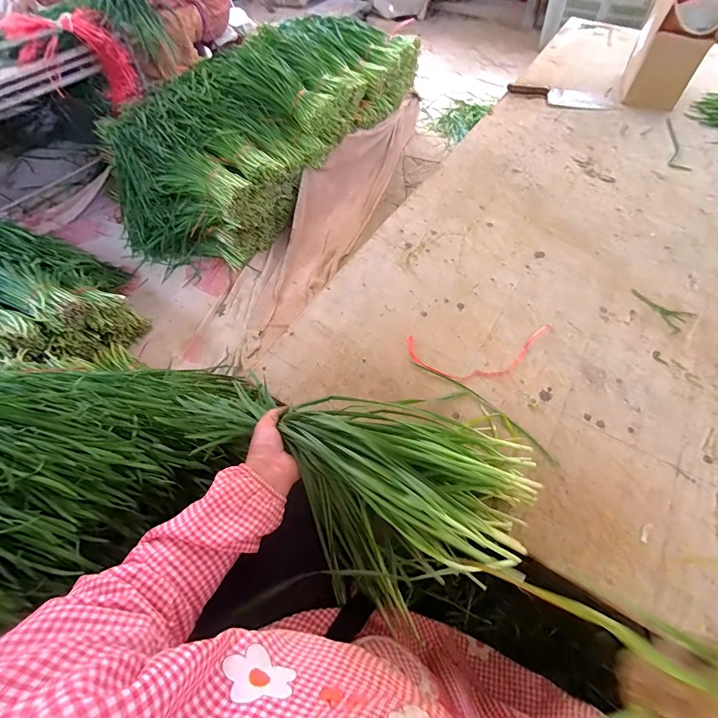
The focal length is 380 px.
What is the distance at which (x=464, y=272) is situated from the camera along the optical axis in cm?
72.2

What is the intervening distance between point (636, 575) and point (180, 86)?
160.1 cm

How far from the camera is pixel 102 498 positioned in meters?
0.558

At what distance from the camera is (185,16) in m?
1.497

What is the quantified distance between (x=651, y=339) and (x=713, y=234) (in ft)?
1.119

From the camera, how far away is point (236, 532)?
0.371 metres

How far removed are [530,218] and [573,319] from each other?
0.275 meters

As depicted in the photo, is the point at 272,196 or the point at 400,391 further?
the point at 272,196

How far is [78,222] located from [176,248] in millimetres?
476

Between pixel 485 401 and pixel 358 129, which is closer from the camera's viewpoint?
pixel 485 401

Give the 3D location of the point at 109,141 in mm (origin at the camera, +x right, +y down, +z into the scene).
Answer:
(-876, -763, 1318)

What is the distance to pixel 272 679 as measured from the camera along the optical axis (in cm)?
25.3

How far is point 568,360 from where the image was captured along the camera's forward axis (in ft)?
2.001

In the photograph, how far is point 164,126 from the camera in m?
1.161

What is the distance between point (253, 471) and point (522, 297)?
547mm

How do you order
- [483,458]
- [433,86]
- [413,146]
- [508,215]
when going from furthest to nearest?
[433,86]
[413,146]
[508,215]
[483,458]

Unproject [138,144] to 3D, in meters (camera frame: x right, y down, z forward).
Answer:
(-0.698, -0.678, 1.188)

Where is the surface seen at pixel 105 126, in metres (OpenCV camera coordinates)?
(-0.875, -0.800, 1.293)

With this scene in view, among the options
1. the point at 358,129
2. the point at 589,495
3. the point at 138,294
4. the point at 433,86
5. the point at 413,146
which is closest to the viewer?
the point at 589,495

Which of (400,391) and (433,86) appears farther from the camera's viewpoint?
(433,86)

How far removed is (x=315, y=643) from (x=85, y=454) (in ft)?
1.543

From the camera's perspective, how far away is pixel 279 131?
1.248 m

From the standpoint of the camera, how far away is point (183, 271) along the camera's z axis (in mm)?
1286
